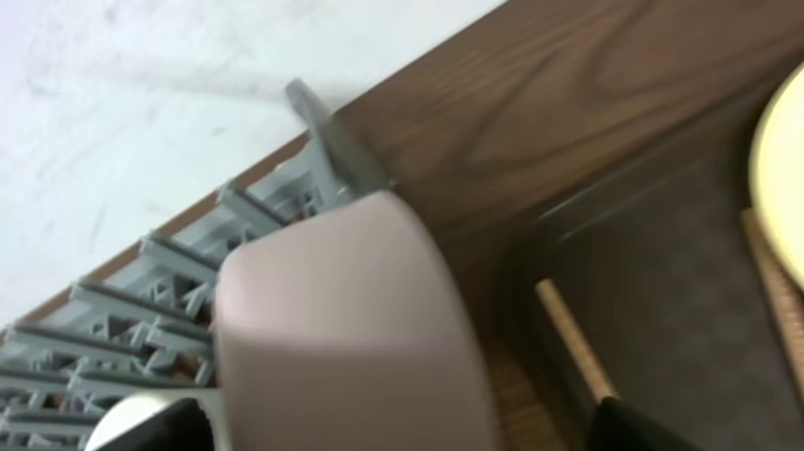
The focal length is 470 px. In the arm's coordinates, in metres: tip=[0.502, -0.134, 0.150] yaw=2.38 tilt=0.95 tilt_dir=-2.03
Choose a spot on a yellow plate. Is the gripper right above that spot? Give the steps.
Yellow plate: at (800, 157)
Spot straight below the gripper: (407, 430)
Error right in the picture ~ 0.144 m
Error up in the picture ~ 0.123 m
Picture right, in the arm's axes = (cos(yaw), sin(yaw)) = (cos(2.38), sin(2.38)) = (-0.724, 0.690)
Picture up, in the arm's axes = (-sin(yaw), cos(yaw)) = (-0.690, -0.724)
Move = error right * picture right + error up * picture up = 0.144 * (-0.724, 0.690) + 0.123 * (-0.690, -0.724) = (-0.189, 0.010) m
Target = tip + move = (0.502, -0.134) + (-0.189, 0.010) = (0.313, -0.124) m
Length of the move = sqrt((-0.189)**2 + 0.010**2) = 0.189 m
Lined up (within 0.02 m)? 0.189 >= 0.02, so no
